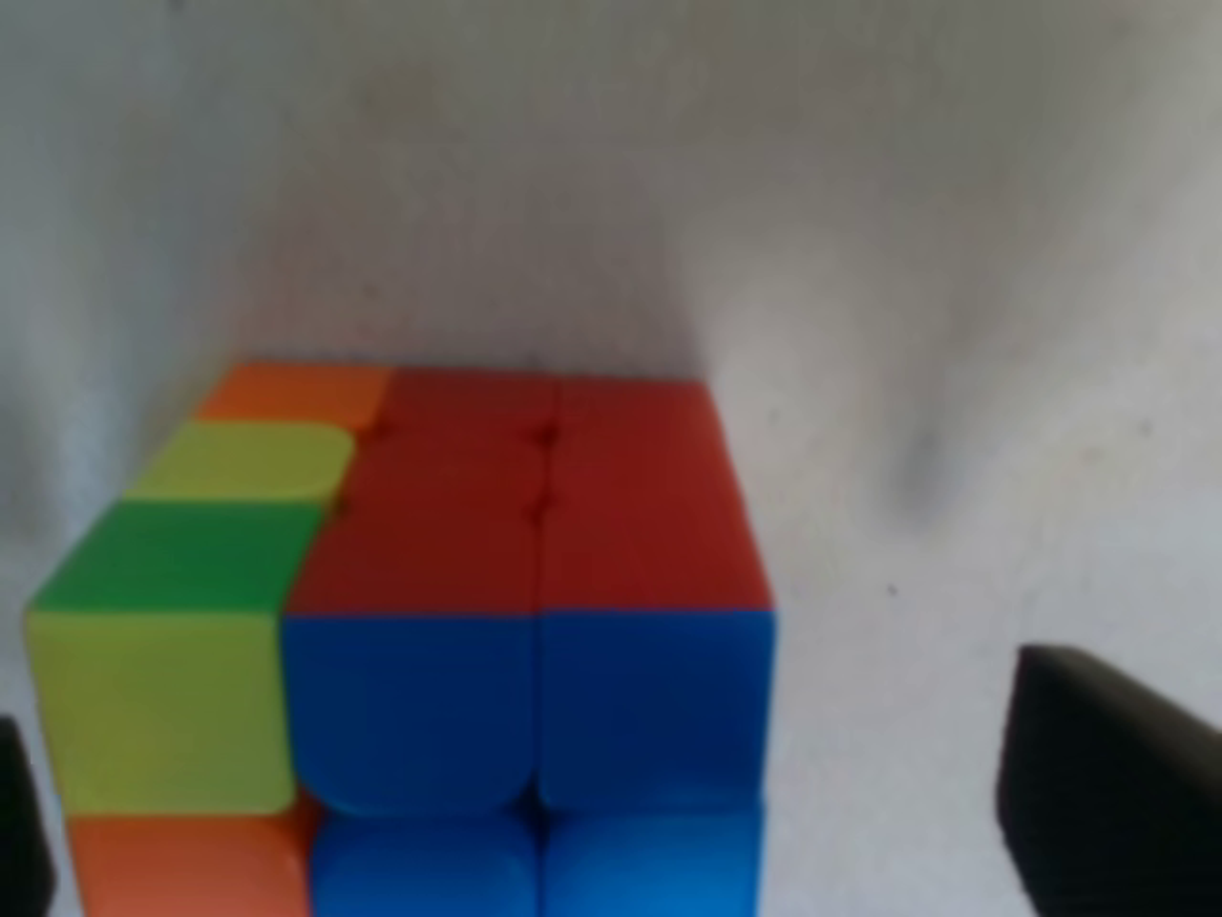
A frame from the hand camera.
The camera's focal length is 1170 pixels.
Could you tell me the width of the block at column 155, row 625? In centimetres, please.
1.9 centimetres
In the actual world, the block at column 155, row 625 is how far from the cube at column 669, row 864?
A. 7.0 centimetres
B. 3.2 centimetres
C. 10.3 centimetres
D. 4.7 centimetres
D
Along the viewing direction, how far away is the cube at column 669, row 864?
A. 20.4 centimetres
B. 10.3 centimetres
B
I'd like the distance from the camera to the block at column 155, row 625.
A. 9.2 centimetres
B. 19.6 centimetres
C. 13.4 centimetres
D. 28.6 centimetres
A
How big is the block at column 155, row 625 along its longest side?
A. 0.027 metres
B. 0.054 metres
A
